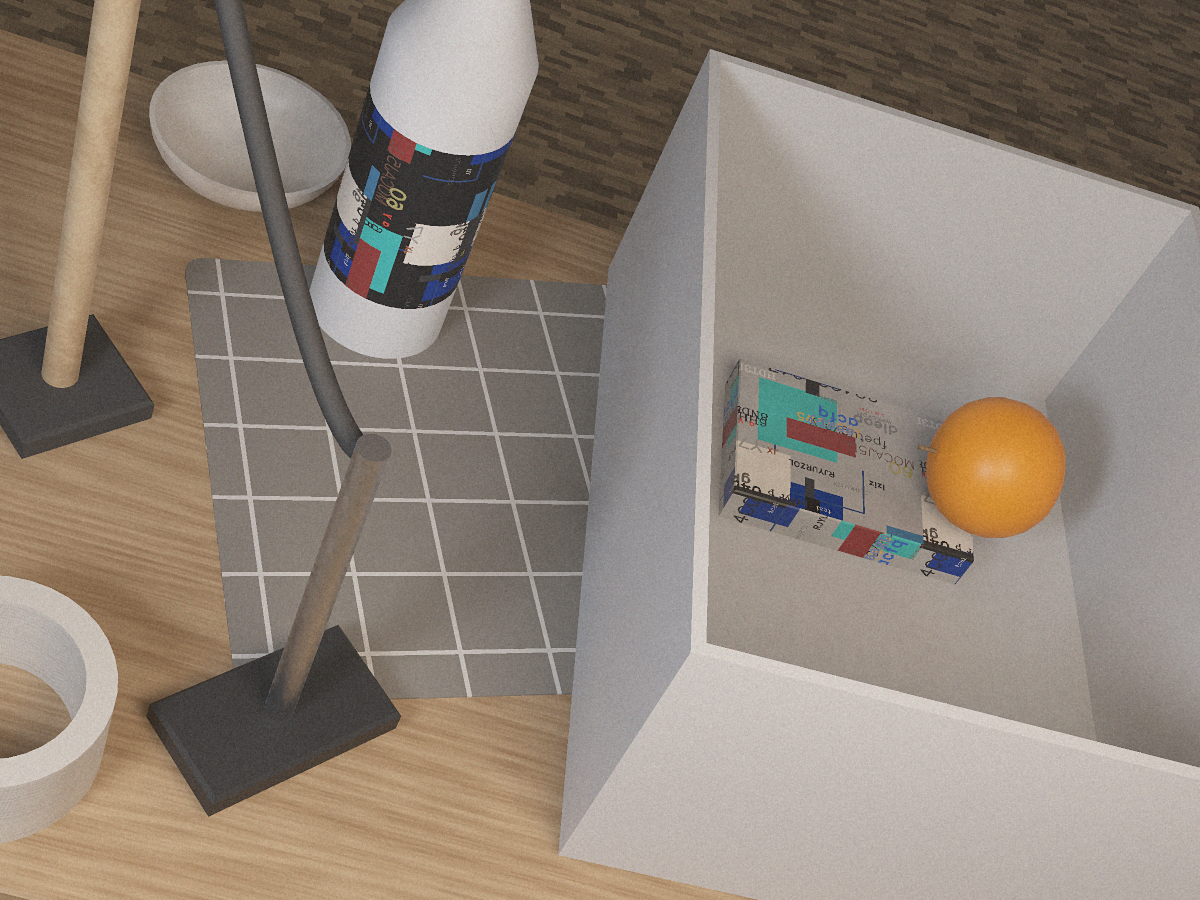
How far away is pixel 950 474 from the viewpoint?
950mm

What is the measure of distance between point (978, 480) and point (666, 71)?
1804mm

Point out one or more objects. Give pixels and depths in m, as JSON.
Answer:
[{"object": "box", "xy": [834, 472], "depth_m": 0.987}]

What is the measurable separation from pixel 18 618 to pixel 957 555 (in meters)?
0.50

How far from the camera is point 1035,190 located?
1005 millimetres

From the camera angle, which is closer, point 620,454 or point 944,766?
point 944,766

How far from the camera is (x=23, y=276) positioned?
92.4 centimetres

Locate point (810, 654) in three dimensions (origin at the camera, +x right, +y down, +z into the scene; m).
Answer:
(0.110, 0.107, 0.929)

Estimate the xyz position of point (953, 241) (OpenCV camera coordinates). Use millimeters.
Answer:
(207, -122, 1036)

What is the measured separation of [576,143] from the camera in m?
2.46

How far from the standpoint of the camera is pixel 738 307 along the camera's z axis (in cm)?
108.5

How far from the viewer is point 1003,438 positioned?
0.94m

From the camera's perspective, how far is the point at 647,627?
76.0 centimetres

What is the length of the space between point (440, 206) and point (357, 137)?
0.06 m

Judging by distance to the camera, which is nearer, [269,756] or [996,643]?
[269,756]

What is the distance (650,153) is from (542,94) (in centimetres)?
17.5

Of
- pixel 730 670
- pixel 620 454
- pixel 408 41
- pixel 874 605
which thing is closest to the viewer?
pixel 730 670

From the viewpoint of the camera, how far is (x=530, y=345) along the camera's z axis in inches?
39.85
